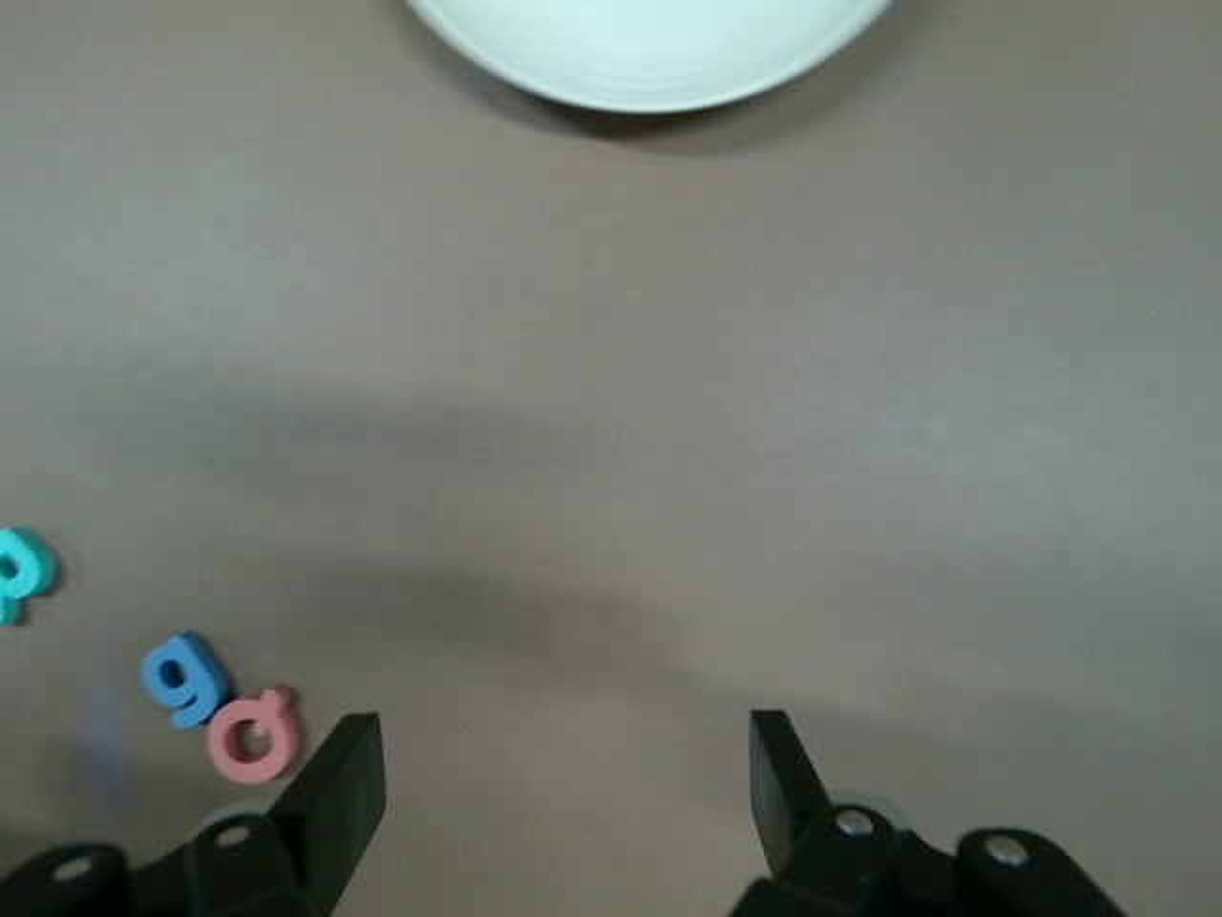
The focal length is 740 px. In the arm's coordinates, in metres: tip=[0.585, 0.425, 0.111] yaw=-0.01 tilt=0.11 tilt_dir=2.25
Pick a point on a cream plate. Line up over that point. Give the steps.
Cream plate: pixel (613, 56)
Where the gripper would land: (604, 610)
Gap right in the image: about 0.007 m
Gap up in the image: about 0.200 m
Image right, in the arm's axes = (cos(yaw), sin(yaw)) = (cos(-0.01), sin(-0.01)) = (1.000, -0.010)
Image up, in the arm's axes = (-sin(yaw), cos(yaw)) = (0.010, 1.000)
Move = gap right * image right + gap up * image up = 0.007 * (1.000, -0.010) + 0.200 * (0.010, 1.000) = (0.009, 0.200) m
New position = tip + move = (0.585, 0.425) + (0.009, 0.200) = (0.594, 0.625) m
Distance to move = sqrt(0.009^2 + 0.200^2) = 0.200 m
Lined up to begin with (within 0.02 m)? 0.200 >= 0.02, so no
